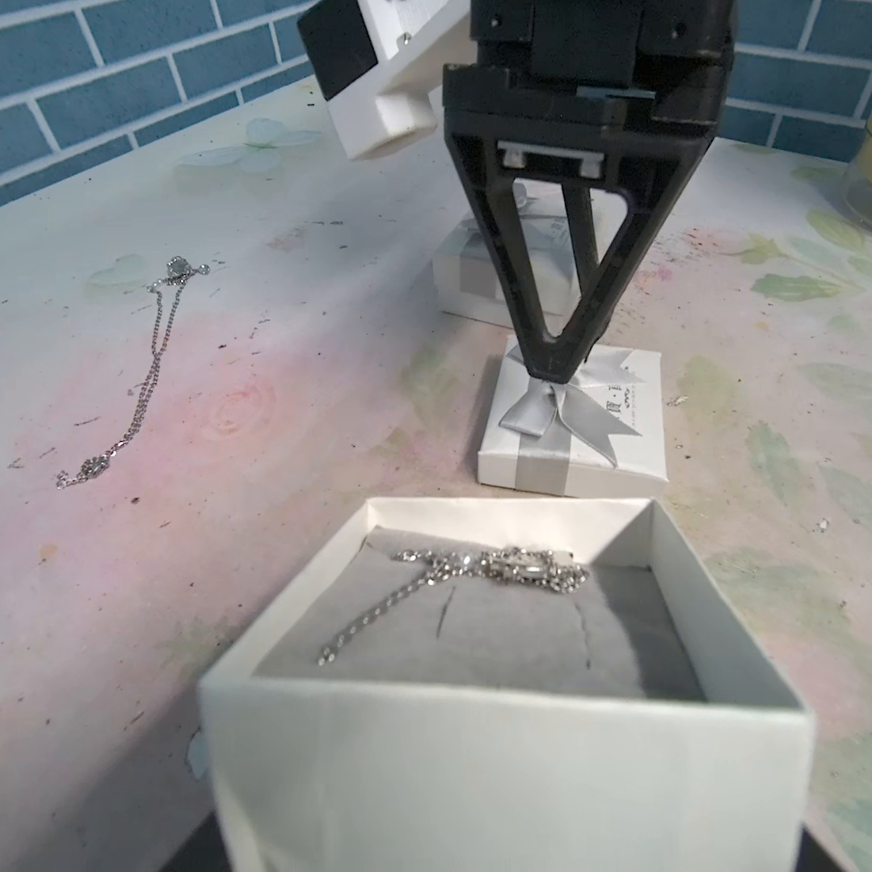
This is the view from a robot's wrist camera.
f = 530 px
The off-center distance of the box at [318, 804] from the gripper centerline is 0.8 inches to the left.
